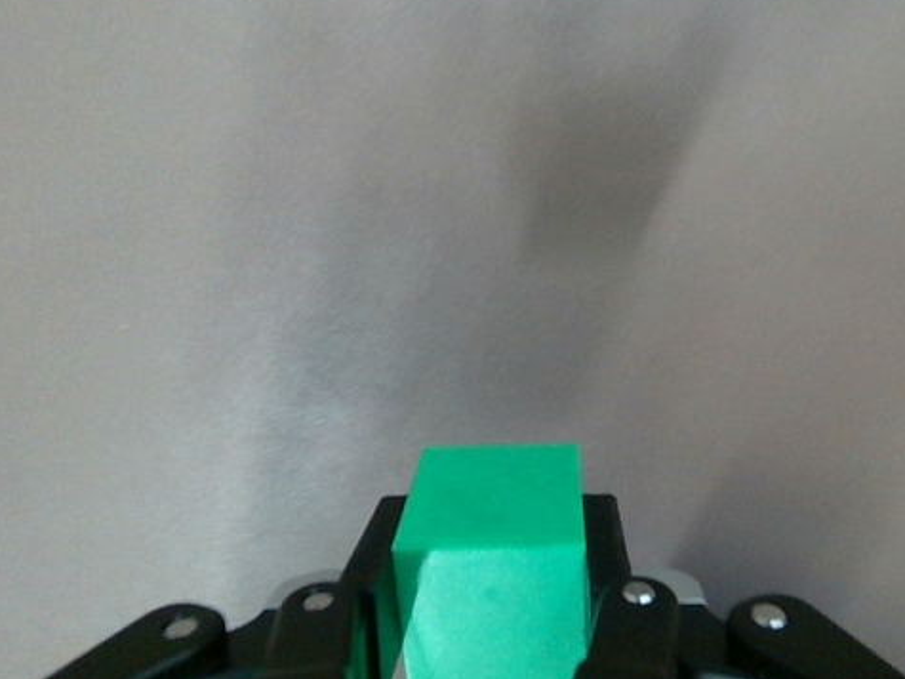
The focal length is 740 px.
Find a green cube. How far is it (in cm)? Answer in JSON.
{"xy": [494, 605], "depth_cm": 13.1}
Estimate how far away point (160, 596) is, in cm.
27.3
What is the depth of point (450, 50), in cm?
21.3
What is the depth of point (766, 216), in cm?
24.0
